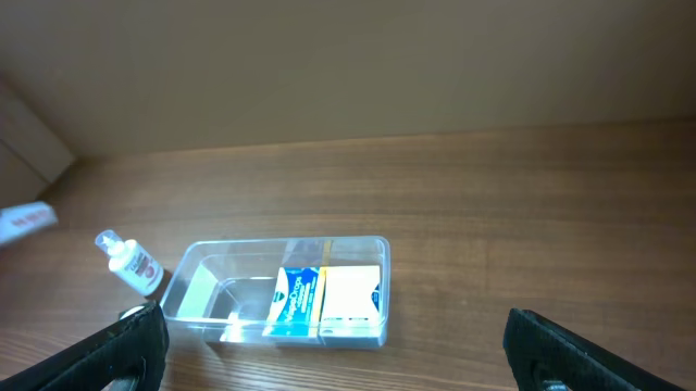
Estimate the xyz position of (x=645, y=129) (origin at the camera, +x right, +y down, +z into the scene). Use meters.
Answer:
(0.574, -0.123, 0.666)

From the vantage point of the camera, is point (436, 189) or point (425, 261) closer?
point (425, 261)

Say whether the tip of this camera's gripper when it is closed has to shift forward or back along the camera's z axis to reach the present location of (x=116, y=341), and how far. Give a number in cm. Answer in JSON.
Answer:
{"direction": "back", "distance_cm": 2.2}

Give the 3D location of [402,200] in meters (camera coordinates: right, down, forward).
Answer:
(0.110, 0.012, 0.667)

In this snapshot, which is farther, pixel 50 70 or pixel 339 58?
pixel 50 70

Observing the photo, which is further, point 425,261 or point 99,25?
point 99,25

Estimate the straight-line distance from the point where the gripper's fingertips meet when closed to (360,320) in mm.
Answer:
384

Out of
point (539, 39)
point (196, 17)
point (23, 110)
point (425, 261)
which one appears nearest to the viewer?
point (425, 261)

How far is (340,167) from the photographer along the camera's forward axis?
766mm

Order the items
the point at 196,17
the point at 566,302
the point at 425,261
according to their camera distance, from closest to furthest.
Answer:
the point at 566,302 < the point at 425,261 < the point at 196,17

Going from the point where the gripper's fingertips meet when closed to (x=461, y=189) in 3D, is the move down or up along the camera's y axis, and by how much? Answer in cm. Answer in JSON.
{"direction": "up", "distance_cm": 4.3}

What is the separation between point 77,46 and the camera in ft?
2.48

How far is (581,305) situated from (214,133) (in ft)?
2.71

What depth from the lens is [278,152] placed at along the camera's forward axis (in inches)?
33.48

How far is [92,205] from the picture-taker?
33.69 inches

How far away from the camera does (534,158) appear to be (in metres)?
0.67

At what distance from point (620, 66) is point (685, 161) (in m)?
0.20

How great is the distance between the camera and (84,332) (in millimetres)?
596

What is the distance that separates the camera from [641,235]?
20.57 inches

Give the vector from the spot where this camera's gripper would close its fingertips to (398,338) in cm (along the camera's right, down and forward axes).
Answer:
(7.5, 16.5, 39.3)

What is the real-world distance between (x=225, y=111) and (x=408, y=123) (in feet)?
1.39

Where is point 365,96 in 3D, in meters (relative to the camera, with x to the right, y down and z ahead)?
(0.044, -0.206, 0.741)

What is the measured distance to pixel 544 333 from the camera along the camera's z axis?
0.08 m

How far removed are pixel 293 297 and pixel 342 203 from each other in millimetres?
229

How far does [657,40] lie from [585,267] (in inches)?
15.87

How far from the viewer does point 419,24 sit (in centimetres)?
61.5

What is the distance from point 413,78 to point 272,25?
288 millimetres
